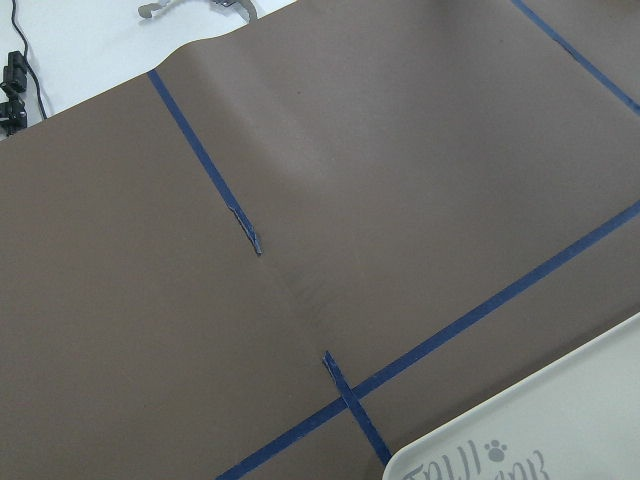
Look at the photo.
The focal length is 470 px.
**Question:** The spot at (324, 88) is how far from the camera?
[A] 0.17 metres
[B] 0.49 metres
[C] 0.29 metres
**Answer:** [B] 0.49 metres

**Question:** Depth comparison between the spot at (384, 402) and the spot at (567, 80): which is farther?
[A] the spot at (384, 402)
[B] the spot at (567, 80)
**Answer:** [B] the spot at (567, 80)

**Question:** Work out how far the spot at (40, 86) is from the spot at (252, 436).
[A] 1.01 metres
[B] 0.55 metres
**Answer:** [B] 0.55 metres

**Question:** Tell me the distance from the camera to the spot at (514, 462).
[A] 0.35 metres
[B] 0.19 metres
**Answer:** [A] 0.35 metres

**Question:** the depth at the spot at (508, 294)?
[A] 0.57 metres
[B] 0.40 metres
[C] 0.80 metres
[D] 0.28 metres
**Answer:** [B] 0.40 metres

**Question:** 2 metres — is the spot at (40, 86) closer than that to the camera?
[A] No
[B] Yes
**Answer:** [B] Yes

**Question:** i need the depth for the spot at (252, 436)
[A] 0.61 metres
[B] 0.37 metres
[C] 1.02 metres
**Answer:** [B] 0.37 metres

